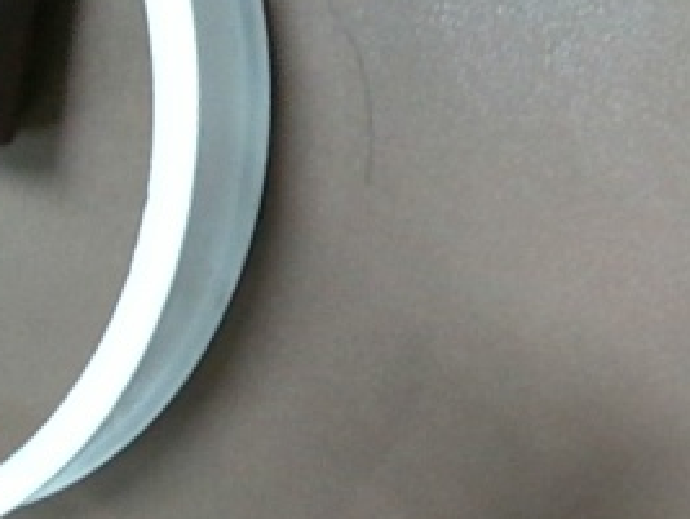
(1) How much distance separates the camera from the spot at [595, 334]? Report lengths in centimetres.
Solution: 15.5 centimetres
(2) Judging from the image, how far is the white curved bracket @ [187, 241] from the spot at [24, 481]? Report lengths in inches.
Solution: 2.0 inches
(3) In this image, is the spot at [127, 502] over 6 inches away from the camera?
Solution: Yes
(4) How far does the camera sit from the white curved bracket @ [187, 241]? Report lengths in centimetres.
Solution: 15.6 centimetres
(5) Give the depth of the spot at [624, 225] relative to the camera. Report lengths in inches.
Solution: 6.0 inches
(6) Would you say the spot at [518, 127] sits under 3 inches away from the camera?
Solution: No
